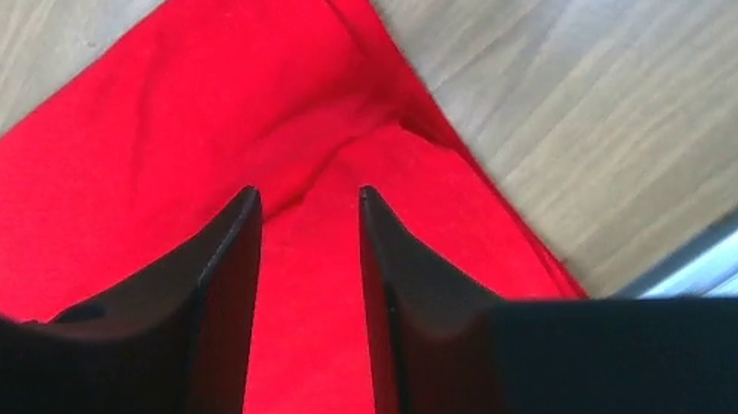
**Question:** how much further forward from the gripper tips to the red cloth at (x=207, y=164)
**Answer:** 0.082 metres

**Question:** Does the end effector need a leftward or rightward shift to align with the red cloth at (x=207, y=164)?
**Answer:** left

